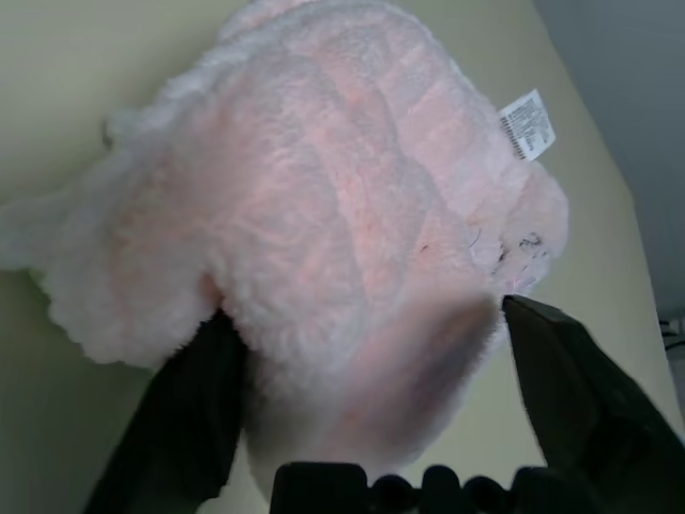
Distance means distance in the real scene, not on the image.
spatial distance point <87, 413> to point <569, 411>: 13 centimetres
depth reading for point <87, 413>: 13 centimetres
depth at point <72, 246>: 10 centimetres
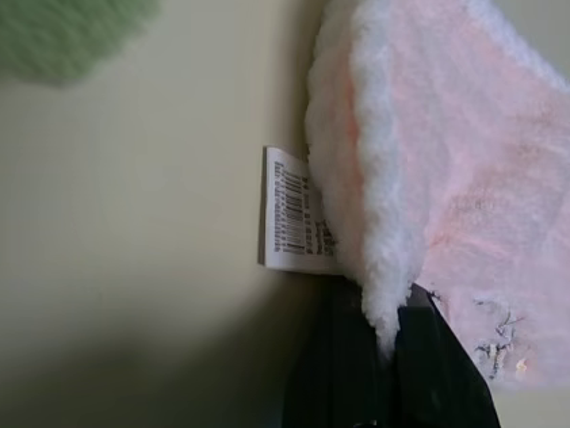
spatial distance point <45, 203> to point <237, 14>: 6 centimetres
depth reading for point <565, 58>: 27 centimetres
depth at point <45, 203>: 8 centimetres
